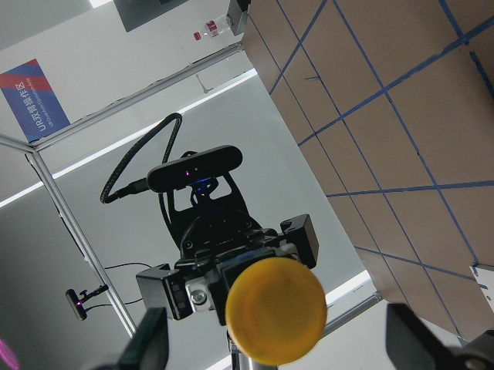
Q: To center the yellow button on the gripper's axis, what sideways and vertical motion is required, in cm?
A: 0.0 cm to the right / 0.3 cm up
